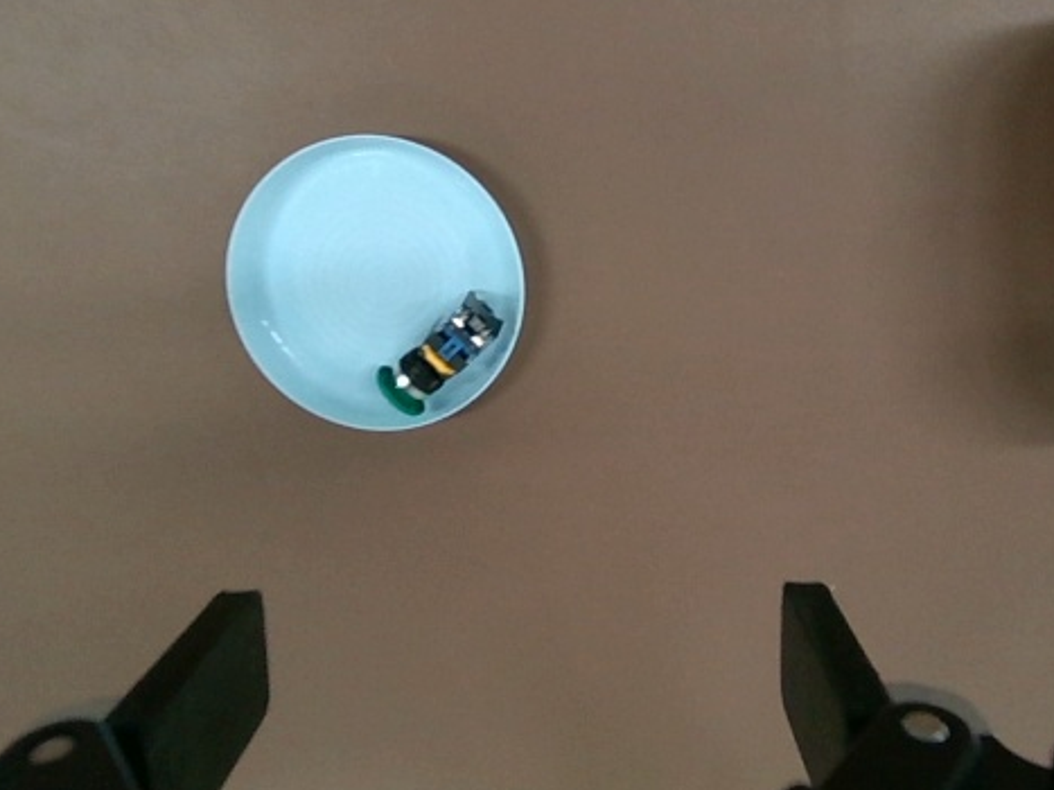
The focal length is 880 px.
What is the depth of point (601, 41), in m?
0.51
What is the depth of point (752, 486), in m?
0.56
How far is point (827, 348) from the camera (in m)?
0.54
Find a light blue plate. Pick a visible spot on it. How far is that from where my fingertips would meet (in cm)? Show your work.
Where the fingertips would meet: at (529, 604), depth: about 16.4 cm
Light blue plate: at (364, 240), depth: about 54.4 cm
Forward = object depth - fingertip depth = 54.4 - 16.4 = 38.0 cm
Right of the fingertips: about -12.7 cm
Down from the fingertips: about -8.3 cm
Distance = sqrt(forward^2 + right^2 + down^2) = sqrt(38.0^2 + (-12.7)^2 + (-8.3)^2) = 40.9 cm
